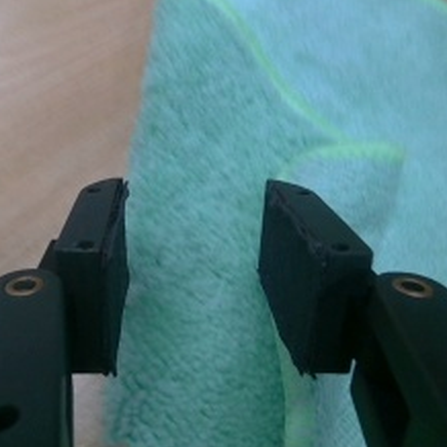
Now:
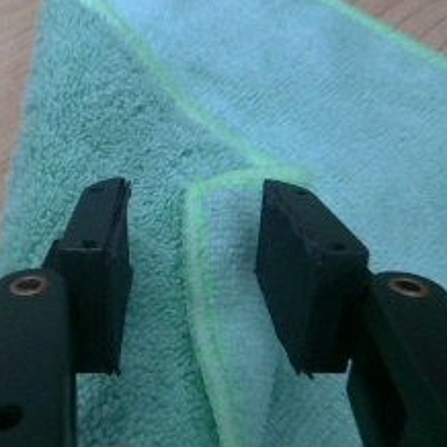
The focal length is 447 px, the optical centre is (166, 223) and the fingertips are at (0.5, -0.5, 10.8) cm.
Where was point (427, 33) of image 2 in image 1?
out of view
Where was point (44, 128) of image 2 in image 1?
[166, 112]
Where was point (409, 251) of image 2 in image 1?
out of view
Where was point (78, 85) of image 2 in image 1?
[199, 75]
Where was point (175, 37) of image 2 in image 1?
[281, 27]
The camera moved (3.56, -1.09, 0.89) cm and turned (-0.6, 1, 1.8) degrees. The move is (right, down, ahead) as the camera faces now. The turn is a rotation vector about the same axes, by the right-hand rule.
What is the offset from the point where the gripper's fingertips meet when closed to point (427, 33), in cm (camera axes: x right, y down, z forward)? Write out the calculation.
In image 1: out of view, so can't triangulate
Estimated depth ≈ 16.7 cm
Right of the camera ≈ 9.9 cm
Down from the camera ≈ -7.2 cm
Offset = (right, down, depth) - fingertips = (9.9, -7.2, 16.7) - (0.5, -0.5, 10.8) = (9.4, -6.7, 5.9) cm
Is that point where the fingertips would close? no
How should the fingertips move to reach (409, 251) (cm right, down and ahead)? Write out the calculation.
In image 1: out of view, so can't triangulate
Estimated depth ≈ 12.7 cm
Right of the camera = (x - centre x) · depth / focal length = (409 - 166) · 12.7 / 447 = 6.9 cm
Down from the camera = (y - centre y) · depth / focal length = (251 - 223) · 12.7 / 447 = 0.8 cm
Offset = (right, down, depth) - fingertips = (6.9, 0.8, 12.7) - (0.5, -0.5, 10.8) = (6.4, 1.3, 1.9) cm
Is that point where the fingertips would close? no
